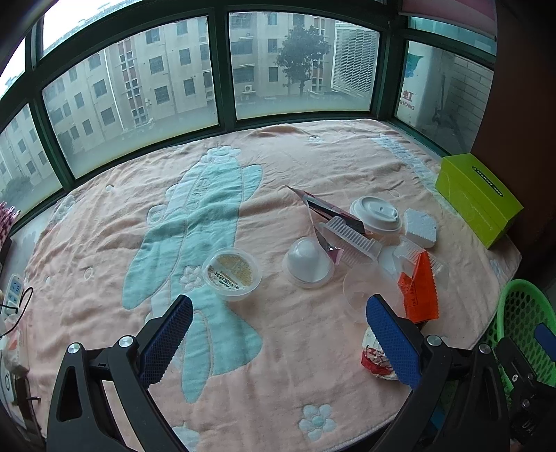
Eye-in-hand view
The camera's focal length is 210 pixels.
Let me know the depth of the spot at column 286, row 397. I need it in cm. 17.5 centimetres.
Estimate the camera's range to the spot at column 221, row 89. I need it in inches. 19.4 inches.
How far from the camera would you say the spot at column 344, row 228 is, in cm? 25.3 centimetres.
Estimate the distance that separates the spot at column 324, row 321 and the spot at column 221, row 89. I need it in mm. 619 millimetres.
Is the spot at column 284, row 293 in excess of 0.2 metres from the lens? Yes.
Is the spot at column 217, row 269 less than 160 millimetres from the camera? No.
